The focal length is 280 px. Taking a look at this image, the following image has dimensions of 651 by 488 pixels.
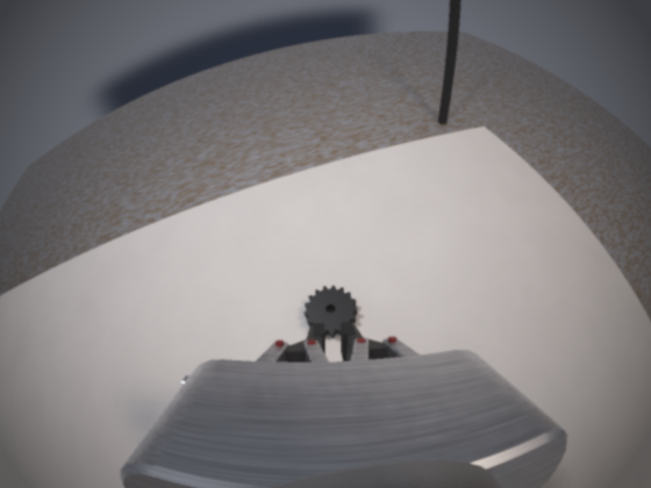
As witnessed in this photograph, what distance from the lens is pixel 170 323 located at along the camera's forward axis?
21.6 cm

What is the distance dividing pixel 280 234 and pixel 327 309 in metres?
0.09

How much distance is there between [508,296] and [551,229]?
110 mm

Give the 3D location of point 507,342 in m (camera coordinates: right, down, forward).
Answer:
(0.142, 0.077, 0.178)

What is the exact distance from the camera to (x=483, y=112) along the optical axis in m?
1.96

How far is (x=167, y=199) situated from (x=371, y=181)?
1752 millimetres

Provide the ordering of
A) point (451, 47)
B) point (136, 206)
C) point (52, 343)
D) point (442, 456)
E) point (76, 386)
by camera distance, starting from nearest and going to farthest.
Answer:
point (442, 456) < point (76, 386) < point (52, 343) < point (451, 47) < point (136, 206)

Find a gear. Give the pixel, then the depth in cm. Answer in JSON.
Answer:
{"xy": [329, 303], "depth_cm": 20.5}

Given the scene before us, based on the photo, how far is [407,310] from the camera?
0.677 ft

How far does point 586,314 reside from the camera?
0.571ft

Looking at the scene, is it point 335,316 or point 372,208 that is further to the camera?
point 372,208

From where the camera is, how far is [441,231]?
246mm

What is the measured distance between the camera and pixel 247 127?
2063 millimetres

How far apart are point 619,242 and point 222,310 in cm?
212.8

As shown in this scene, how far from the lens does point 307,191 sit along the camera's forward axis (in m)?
0.29

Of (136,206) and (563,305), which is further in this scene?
(136,206)

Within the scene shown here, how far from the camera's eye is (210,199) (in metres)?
1.58

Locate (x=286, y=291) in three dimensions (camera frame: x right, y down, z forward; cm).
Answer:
(-3.2, 3.9, 22.7)
